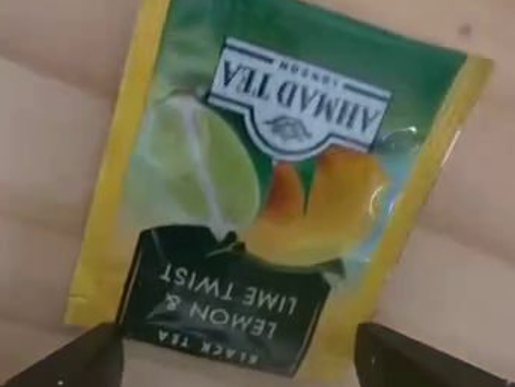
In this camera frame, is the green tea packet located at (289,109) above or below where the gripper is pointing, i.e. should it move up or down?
Up.
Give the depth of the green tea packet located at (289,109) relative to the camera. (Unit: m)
It's roughly 0.097 m from the lens.
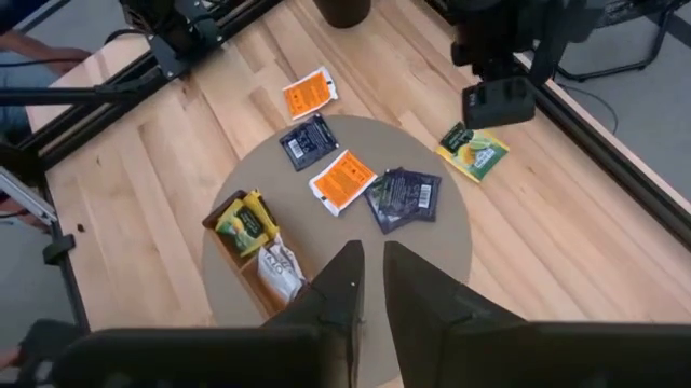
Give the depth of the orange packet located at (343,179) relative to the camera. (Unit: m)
It's roughly 0.496 m from the lens.
